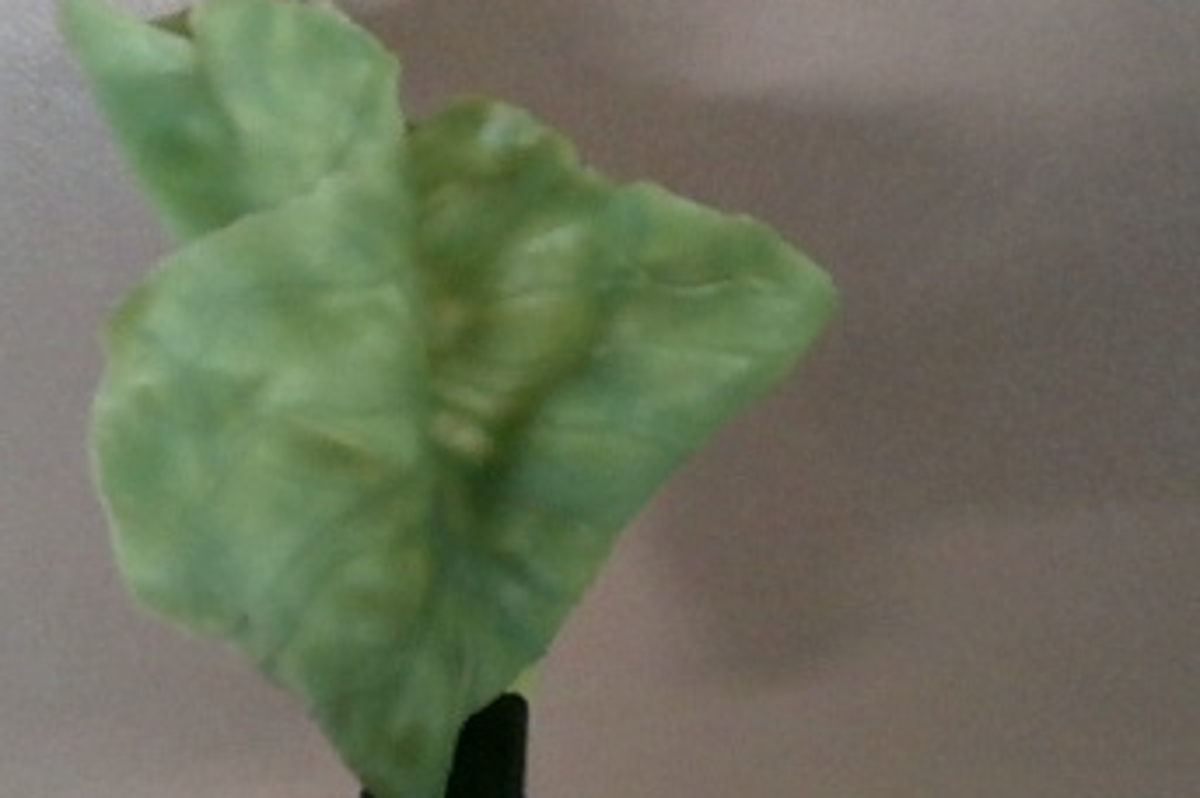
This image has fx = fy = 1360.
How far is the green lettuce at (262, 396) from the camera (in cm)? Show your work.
Real size ≈ 6.4 cm
Edges: (124, 577), (489, 102)
Apparent size = √((489 - 124)² + (577 - 102)²) = 599 px
Distance from the camera = focal length × real size / apparent size = 1360 × 6.4 / 599 = 14.5 cm
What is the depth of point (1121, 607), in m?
0.22
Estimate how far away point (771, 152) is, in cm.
20.4
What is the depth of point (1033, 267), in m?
0.21
